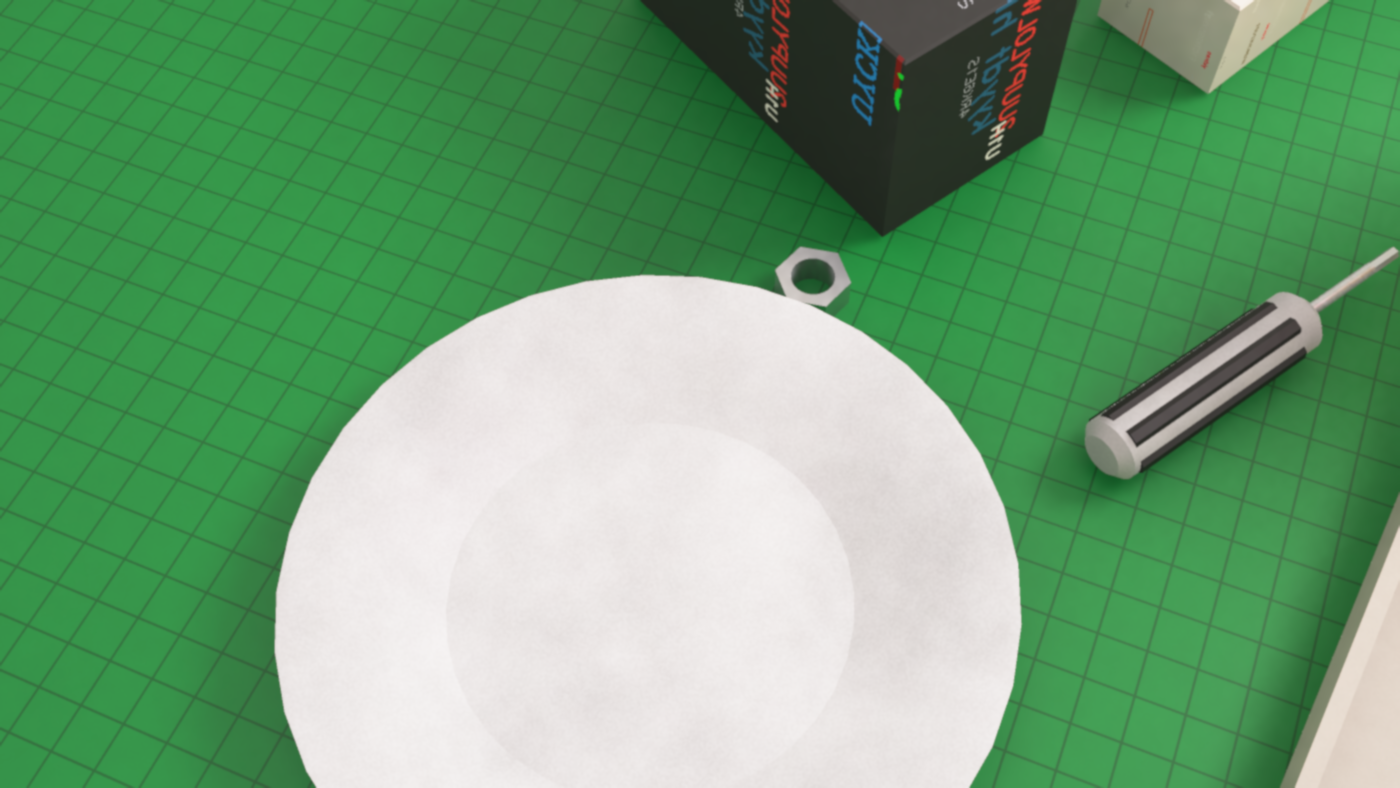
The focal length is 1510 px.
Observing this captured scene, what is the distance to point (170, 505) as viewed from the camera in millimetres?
415

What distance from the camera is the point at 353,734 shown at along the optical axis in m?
0.364

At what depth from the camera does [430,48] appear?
1.643 ft

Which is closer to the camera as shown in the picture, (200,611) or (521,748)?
(521,748)

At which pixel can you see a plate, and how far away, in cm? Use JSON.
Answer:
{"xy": [649, 559], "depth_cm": 39.8}

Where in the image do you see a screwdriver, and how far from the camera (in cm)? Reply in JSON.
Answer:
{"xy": [1212, 378], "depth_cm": 40.5}

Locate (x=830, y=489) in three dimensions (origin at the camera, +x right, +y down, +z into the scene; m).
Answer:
(0.035, 0.026, 0.406)

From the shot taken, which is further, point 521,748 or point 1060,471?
point 1060,471

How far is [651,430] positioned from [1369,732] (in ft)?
0.648

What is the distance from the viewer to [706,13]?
0.472 m

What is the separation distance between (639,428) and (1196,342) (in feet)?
0.530

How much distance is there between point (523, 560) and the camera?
399mm

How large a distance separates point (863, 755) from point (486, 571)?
0.358 feet

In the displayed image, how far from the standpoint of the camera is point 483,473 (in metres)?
0.410

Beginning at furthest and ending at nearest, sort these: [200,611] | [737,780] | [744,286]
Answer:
[744,286]
[200,611]
[737,780]

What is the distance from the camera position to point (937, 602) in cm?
38.1

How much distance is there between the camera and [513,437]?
1.360 feet

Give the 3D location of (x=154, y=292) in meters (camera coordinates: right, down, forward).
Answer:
(-0.163, -0.030, 0.452)

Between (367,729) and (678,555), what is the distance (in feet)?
0.296
